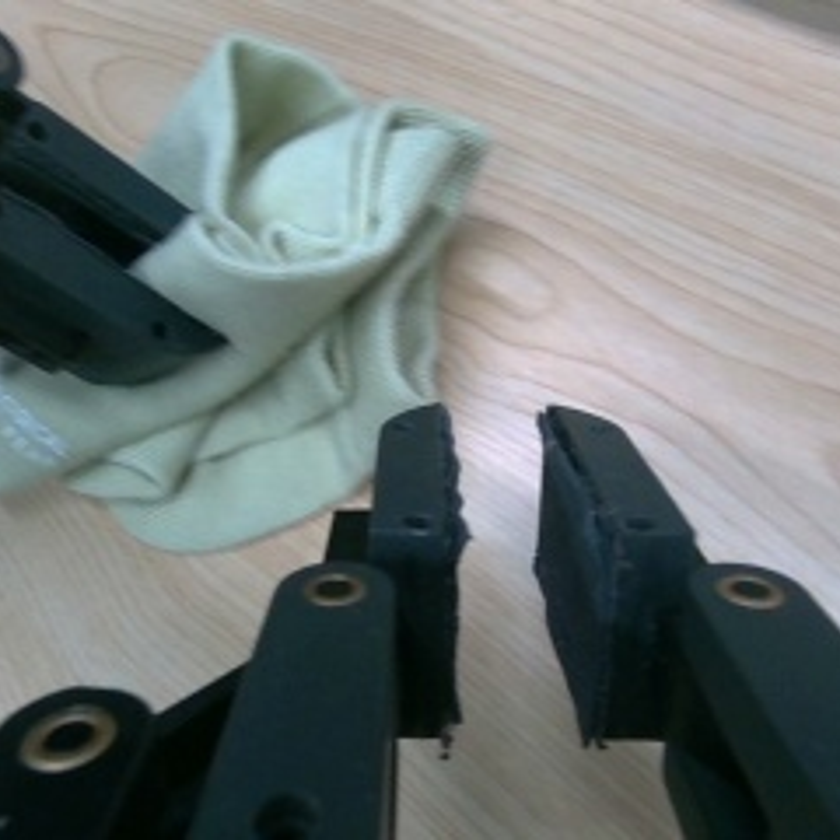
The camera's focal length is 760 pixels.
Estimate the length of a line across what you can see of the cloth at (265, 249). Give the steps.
Physical size ≈ 9.5 cm
Endpoints: (146, 540), (336, 80)
Size in pixels = √((336 - 146)² + (540 - 80)²) = 498 px
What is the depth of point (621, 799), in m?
0.108
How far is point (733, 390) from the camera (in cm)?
12.8
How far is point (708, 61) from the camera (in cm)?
15.7
